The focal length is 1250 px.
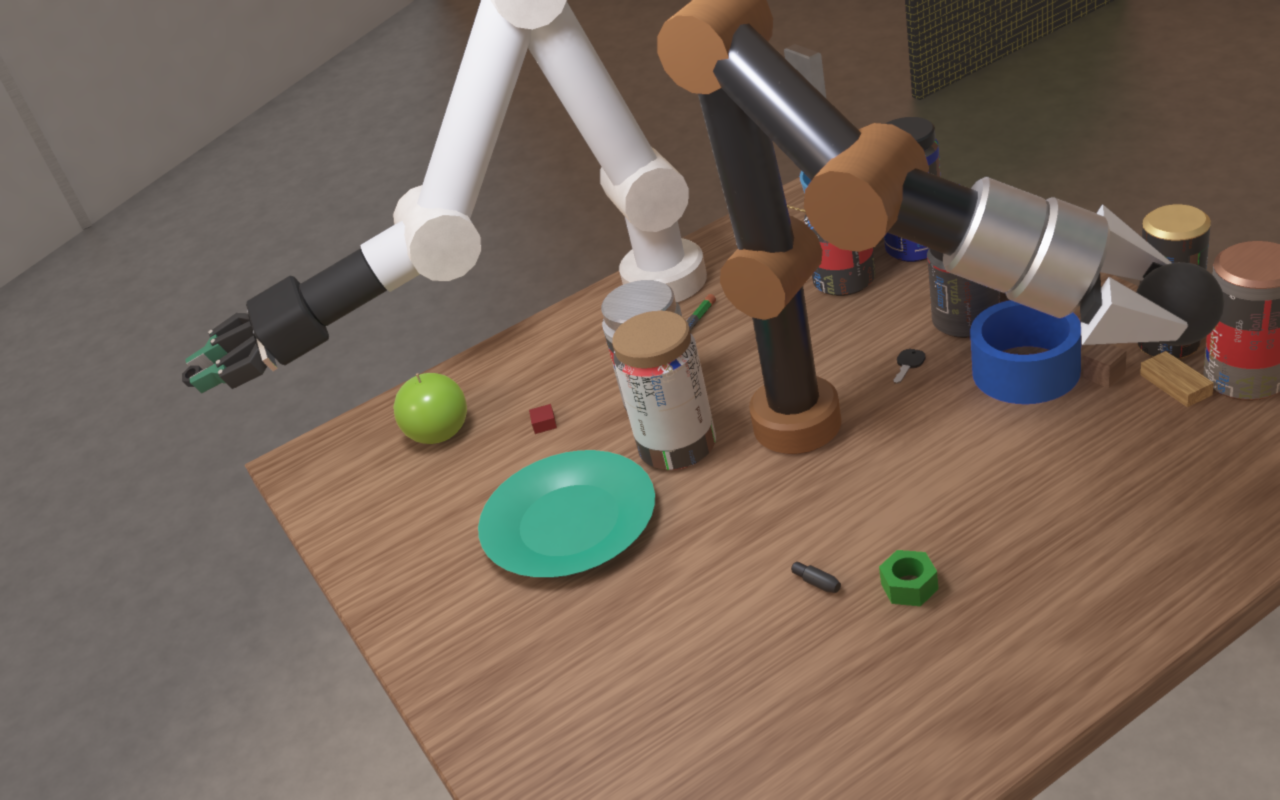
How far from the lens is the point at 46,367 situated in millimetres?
3381

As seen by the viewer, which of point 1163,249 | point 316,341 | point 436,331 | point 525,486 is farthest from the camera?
point 436,331

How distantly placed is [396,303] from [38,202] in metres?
1.424

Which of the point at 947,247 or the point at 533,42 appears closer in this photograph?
the point at 947,247

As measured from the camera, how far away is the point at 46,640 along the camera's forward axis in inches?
98.84

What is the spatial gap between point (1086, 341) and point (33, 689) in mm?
2238

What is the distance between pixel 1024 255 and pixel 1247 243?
0.324 metres

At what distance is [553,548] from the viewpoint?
1.083 metres

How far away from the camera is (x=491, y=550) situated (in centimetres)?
108.2

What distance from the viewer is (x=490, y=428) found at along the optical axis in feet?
4.080

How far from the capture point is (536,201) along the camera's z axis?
3.560 metres

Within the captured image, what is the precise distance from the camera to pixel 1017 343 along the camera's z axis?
3.852 ft

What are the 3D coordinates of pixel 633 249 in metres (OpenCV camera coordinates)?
(-0.007, -0.162, 1.345)

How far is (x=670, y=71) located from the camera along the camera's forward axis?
932 millimetres

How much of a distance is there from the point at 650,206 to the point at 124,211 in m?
3.305

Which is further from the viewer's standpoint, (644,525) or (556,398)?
(556,398)

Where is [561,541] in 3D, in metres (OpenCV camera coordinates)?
(-0.068, 0.123, 1.088)
